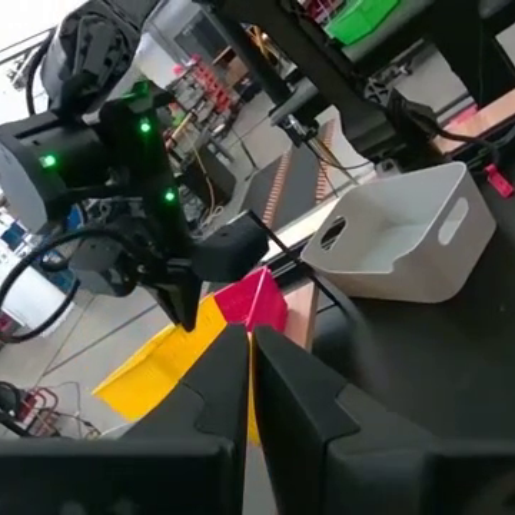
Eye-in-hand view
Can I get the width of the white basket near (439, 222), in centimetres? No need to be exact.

approximately 22 cm

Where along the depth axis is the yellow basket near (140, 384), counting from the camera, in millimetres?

approximately 444 mm

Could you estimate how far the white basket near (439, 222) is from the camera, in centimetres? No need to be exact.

approximately 46 cm

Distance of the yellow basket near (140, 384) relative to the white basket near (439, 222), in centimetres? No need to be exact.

approximately 34 cm

